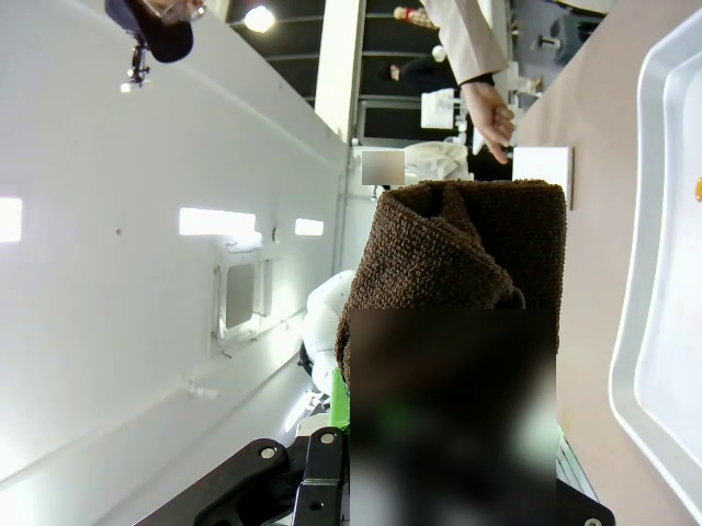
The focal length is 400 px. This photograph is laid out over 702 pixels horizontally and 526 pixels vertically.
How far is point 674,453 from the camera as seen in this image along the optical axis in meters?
0.22

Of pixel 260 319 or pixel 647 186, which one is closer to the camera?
pixel 647 186

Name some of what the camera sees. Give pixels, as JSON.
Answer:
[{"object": "cloth", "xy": [473, 252]}]

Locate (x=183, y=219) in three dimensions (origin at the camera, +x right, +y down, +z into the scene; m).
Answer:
(-1.131, -0.355, 2.539)

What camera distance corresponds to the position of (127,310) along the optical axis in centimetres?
207.0

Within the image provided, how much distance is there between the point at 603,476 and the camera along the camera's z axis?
0.35 m

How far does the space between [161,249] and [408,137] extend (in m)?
4.04

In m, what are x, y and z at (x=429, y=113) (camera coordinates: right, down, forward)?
(1.016, -2.054, 4.840)

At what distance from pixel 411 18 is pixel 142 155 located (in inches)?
167.45

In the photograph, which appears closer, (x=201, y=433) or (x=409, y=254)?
(x=409, y=254)

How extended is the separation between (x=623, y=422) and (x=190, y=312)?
9.050 ft

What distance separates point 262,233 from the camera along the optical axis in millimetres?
3661

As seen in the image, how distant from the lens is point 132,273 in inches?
82.52

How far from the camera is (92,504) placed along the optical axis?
64.23 inches

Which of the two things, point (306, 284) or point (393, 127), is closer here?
point (306, 284)

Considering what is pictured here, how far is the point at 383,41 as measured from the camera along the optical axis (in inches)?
203.50

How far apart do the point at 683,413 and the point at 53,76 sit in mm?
2283

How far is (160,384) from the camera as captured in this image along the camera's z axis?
7.698ft
